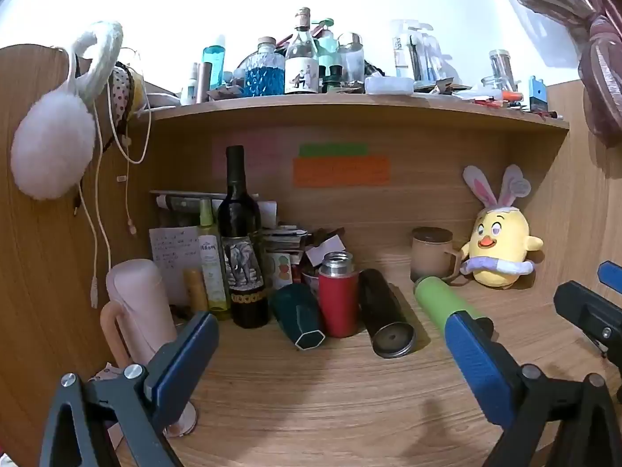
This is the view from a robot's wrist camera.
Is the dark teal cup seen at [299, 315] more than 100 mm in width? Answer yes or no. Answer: No
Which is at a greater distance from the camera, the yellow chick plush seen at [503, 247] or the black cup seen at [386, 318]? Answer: The yellow chick plush
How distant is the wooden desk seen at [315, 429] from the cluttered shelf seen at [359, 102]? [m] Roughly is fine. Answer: Approx. 0.40 m
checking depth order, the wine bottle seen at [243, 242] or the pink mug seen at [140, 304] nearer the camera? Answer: The pink mug
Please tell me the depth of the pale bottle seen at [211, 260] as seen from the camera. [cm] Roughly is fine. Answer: Approx. 42 cm
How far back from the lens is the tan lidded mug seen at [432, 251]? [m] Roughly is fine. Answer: Approx. 0.53 m
